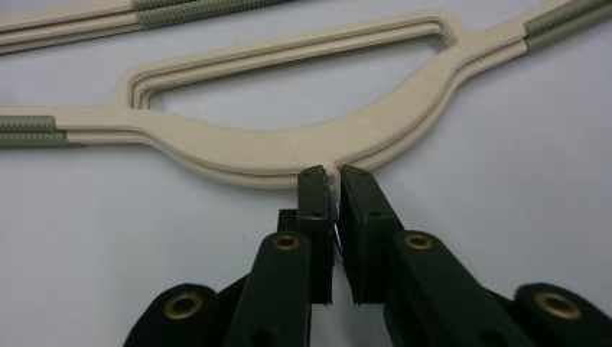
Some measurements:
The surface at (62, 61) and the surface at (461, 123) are 196 millimetres apart.
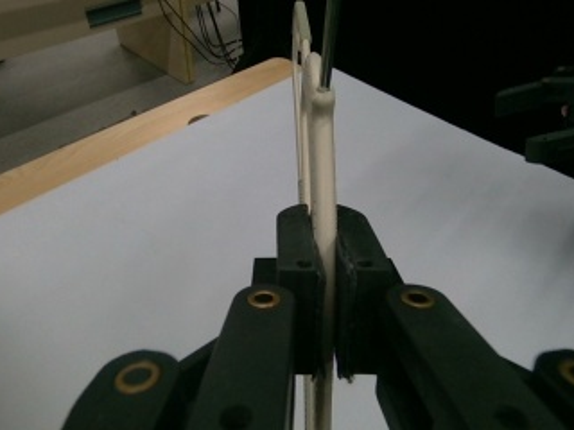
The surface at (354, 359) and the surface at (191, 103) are 588 millimetres apart.
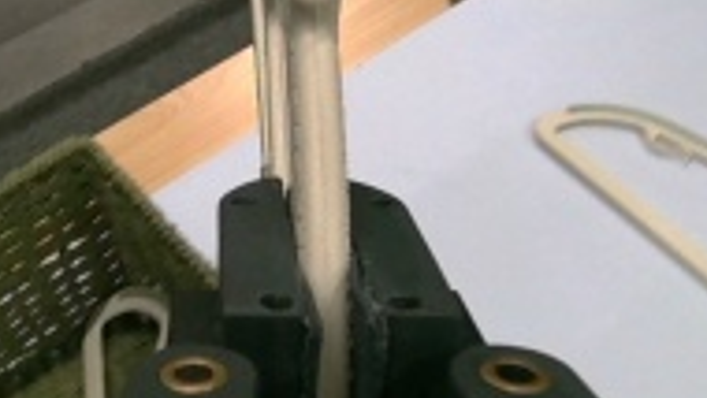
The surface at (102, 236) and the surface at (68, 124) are 1160 millimetres apart.
